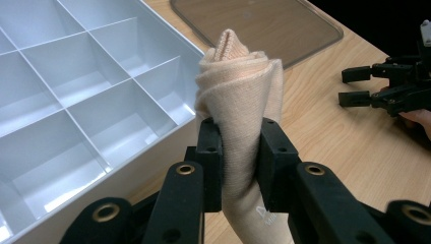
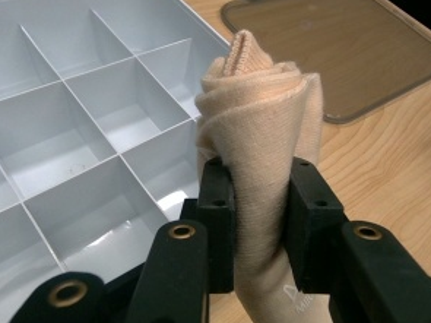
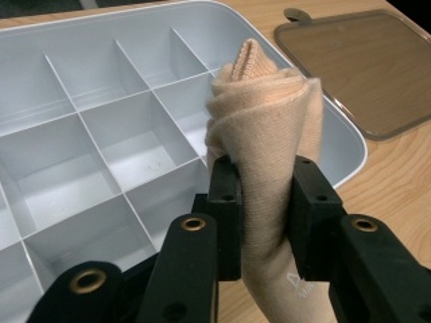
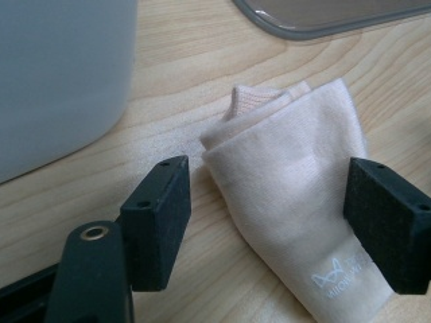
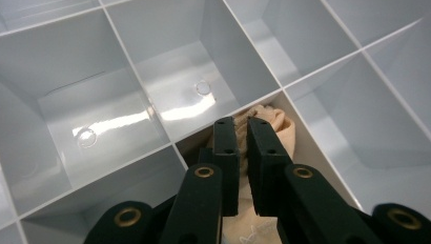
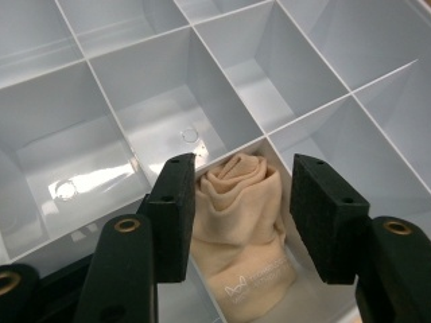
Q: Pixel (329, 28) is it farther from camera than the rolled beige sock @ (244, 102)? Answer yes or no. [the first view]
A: yes
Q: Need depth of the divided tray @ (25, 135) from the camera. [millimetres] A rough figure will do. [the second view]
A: The divided tray @ (25, 135) appears at a camera distance of 251 mm.
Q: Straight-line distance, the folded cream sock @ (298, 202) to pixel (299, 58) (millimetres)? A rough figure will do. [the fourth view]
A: distance from the folded cream sock @ (298, 202) to pixel (299, 58) is roughly 129 mm
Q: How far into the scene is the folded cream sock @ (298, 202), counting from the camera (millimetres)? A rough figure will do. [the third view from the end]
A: Relative to the camera, the folded cream sock @ (298, 202) sits at a depth of 88 mm.
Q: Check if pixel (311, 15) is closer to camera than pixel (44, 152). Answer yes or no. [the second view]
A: no
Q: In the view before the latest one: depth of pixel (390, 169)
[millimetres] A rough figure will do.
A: Pixel (390, 169) sits 149 mm from the camera.
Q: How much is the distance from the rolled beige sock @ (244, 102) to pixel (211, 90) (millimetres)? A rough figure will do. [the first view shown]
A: The estimated distance from pixel (211, 90) to the rolled beige sock @ (244, 102) is 13 mm.
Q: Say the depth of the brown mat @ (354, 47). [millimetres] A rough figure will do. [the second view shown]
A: The depth of the brown mat @ (354, 47) is 439 mm.
